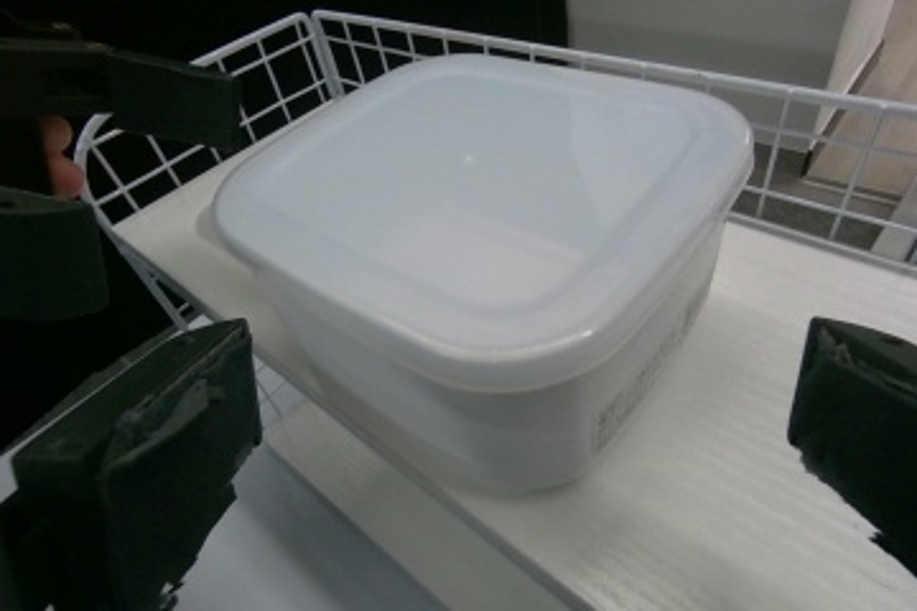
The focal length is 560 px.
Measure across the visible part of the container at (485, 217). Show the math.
Physical span ≈ 13.2 cm
Edges: (346, 423), (574, 70)
Span in pixels = √((574 − 346)² + (423 − 70)²) = 420 px
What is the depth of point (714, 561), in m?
0.128
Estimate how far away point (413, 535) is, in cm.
33.2
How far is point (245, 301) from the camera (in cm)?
22.0
